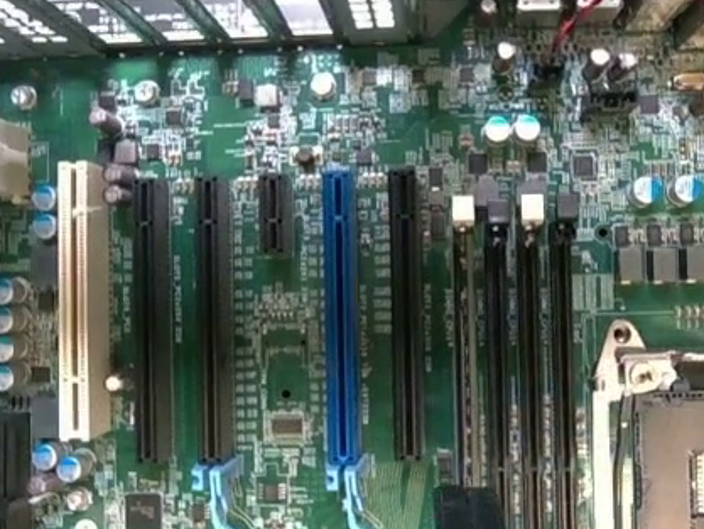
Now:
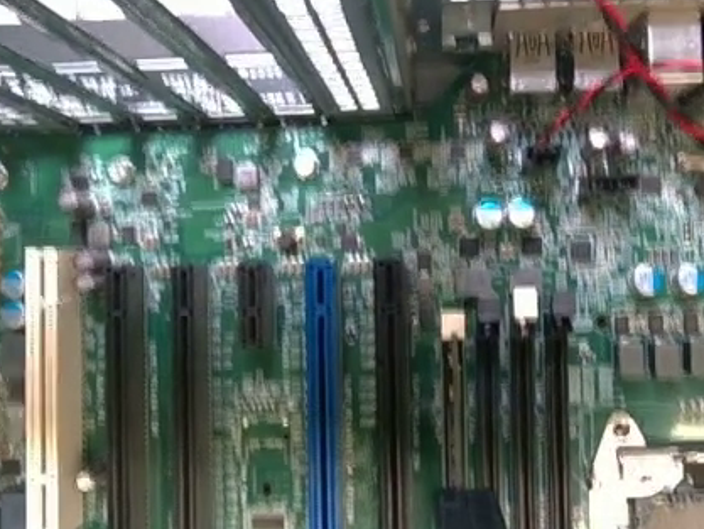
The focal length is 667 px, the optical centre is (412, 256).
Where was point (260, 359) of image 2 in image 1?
[280, 268]
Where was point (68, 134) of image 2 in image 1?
[95, 57]
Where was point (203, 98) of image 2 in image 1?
[224, 22]
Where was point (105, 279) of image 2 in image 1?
[133, 192]
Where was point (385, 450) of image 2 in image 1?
[399, 353]
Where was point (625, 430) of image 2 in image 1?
[625, 334]
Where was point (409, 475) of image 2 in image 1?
[421, 377]
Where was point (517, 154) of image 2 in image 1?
[523, 76]
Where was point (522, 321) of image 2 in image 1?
[528, 226]
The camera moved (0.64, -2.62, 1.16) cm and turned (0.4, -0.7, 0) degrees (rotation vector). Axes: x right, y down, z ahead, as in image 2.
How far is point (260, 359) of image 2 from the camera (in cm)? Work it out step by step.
Match in image 1: (280, 268)
Lens distortion: small
With the camera's turn undone = (280, 268) rotated by (-0.4, 0.7, 0) degrees = (288, 273)
Parallax in y = 273 - 359 = -86 px
Pixels from centre = 273 - 256 = 17 px
Depth = (focal length · move down - pixels from centre · move ahead) / parallax = (667 · (-2.62) - 17 · 1.16) / (-86) = (-1747.54 - 19.72) / (-86) = -1767.26 / (-86) = 20.5 cm
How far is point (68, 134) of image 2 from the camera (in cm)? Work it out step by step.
Match in image 1: (95, 57)
Lens distortion: small
With the camera's turn undone = (95, 57) rotated by (-0.4, 0.7, 0) degrees = (106, 63)
Parallax in y = 63 - 134 = -71 px
Pixels from centre = 63 - 256 = -193 px
Depth = (focal length · move down - pixels from centre · move ahead) / parallax = (667 · (-2.62) - (-193) · 1.16) / (-71) = (-1747.54 - (-223.88)) / (-71) = -1523.66 / (-71) = 21.5 cm
